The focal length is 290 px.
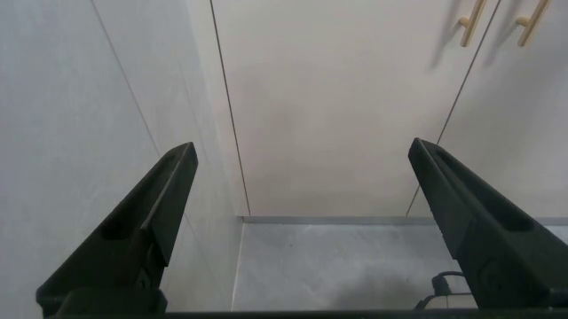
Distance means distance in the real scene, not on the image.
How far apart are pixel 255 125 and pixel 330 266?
433 mm

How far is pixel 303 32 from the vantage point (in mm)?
411

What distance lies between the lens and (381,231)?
0.82 m

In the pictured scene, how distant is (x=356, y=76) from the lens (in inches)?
18.11

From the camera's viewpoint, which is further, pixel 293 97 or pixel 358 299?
pixel 358 299

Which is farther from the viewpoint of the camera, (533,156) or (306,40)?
(533,156)

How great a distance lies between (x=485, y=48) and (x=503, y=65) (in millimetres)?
50

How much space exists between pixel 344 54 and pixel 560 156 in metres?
0.52

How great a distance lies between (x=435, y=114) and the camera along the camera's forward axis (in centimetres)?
51.2

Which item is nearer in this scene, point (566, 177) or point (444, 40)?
point (444, 40)

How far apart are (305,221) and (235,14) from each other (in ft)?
1.90

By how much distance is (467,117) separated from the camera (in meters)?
0.52

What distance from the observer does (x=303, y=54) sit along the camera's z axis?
1.425ft

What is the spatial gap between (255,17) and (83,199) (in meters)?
0.32

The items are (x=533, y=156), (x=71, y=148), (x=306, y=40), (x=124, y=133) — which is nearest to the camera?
(x=71, y=148)

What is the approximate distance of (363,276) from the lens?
2.383ft

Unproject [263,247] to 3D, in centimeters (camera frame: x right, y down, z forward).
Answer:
(-5.2, 22.9, 77.8)

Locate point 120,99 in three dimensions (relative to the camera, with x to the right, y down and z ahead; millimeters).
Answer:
(-128, -49, 228)

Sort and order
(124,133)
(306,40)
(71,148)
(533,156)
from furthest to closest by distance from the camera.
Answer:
(533,156)
(306,40)
(124,133)
(71,148)

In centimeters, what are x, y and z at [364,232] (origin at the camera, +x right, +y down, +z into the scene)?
(22.8, 19.7, 81.3)

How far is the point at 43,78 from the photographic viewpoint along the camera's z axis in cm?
16.0

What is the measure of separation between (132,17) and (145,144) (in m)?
0.11

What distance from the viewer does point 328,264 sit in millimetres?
748
